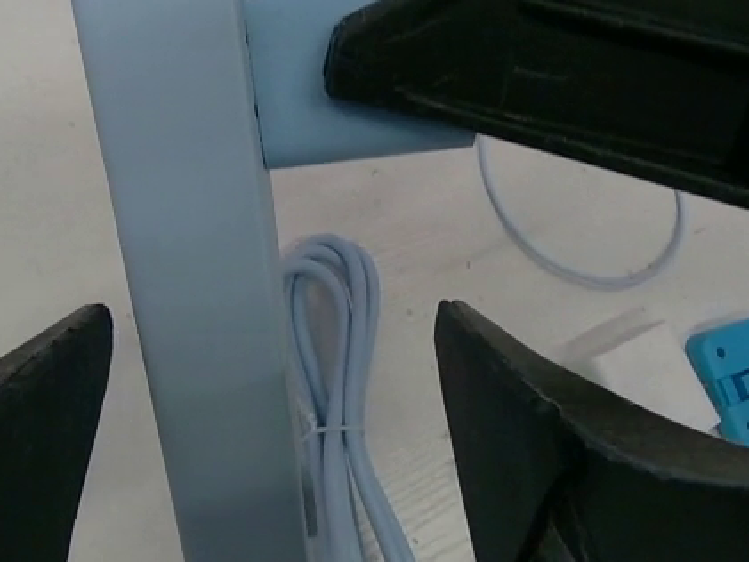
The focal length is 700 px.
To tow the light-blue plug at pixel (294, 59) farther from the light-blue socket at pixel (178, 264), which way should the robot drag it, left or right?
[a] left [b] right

b

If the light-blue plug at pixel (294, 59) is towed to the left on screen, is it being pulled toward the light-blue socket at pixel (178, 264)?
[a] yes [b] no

a

